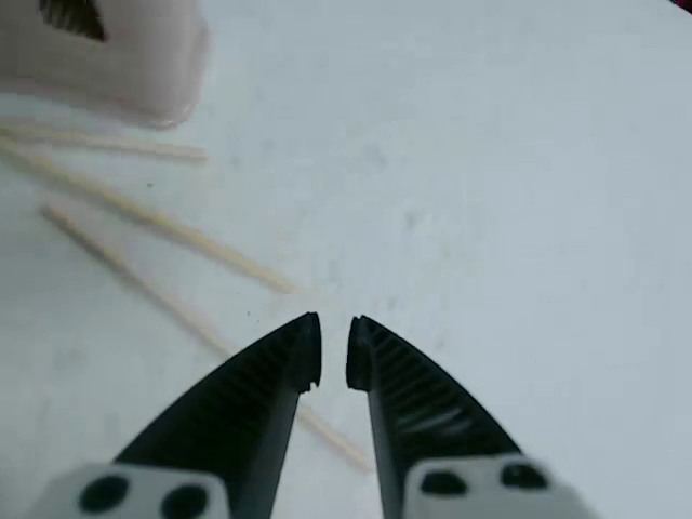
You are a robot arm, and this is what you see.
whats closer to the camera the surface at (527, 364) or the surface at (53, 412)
The surface at (53, 412)

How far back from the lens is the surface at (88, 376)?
8.2 inches

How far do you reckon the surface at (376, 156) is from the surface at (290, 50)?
3.0 inches

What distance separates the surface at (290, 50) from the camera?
10.8 inches

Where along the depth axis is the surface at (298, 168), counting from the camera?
10.3 inches

